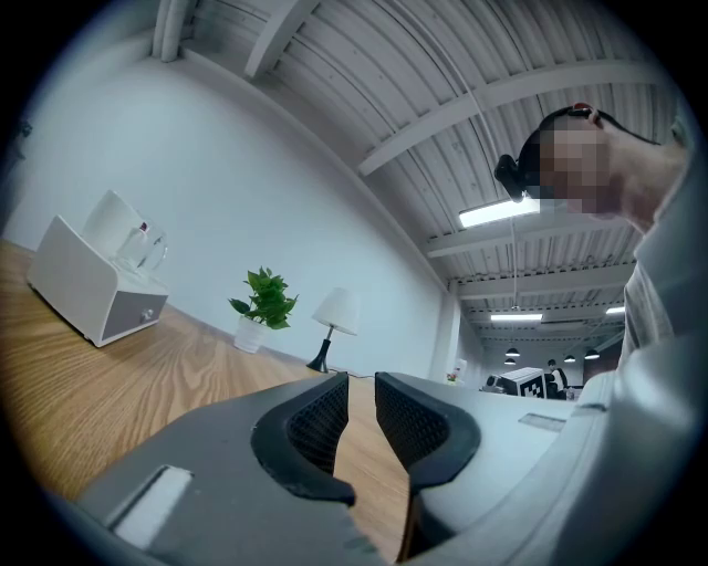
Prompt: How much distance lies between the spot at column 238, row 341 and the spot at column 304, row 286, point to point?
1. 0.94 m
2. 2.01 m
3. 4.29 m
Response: 1

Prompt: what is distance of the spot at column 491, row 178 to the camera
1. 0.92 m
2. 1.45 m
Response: 2

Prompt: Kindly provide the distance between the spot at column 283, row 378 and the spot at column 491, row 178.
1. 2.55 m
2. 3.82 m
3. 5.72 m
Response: 1

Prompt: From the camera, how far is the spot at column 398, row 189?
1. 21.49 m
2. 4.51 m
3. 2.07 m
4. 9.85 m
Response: 3

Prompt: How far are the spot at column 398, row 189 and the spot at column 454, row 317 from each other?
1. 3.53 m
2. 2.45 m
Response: 2

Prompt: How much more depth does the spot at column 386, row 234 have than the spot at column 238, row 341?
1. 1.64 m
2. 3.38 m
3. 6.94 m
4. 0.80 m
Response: 1

